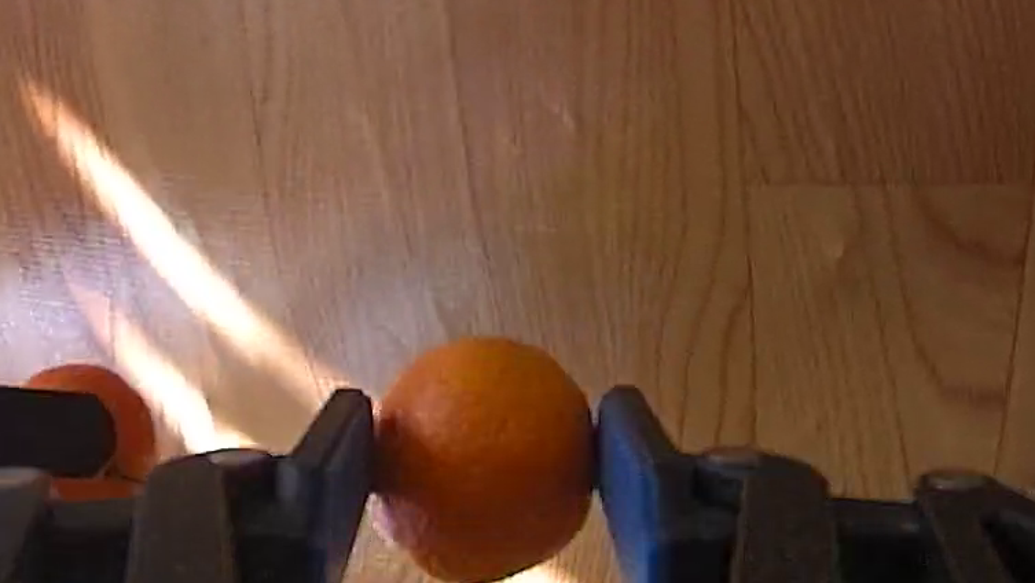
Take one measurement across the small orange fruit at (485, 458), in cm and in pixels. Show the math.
Physical size ≈ 3.4 cm
Opposite edges: (485, 338), (485, 582)
Size in the image = 582 − 338 = 244 px
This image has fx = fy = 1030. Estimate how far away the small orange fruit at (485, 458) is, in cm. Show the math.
Distance from the camera = focal length × physical size / size in the image = 1030 × 3.4 / 244 = 14.4 cm
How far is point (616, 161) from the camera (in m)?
0.32
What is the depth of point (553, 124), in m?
0.32
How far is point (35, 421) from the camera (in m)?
0.18
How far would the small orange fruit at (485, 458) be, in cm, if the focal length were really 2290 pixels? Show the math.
Distance from the camera = focal length × physical size / size in the image = 2290 × 3.4 / 244 = 31.9 cm
